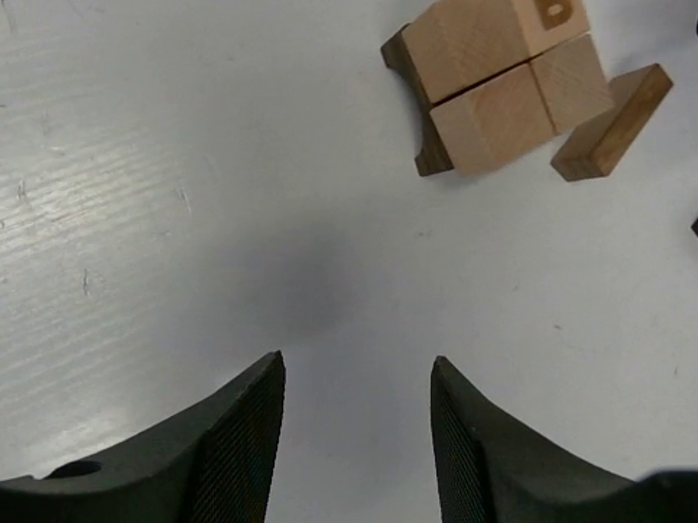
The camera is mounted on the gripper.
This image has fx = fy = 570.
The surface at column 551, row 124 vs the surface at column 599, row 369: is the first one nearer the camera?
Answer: yes
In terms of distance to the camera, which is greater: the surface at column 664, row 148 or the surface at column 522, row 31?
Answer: the surface at column 664, row 148
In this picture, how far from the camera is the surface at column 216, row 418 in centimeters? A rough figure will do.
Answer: 10 centimeters
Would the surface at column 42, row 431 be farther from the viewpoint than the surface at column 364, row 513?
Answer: no
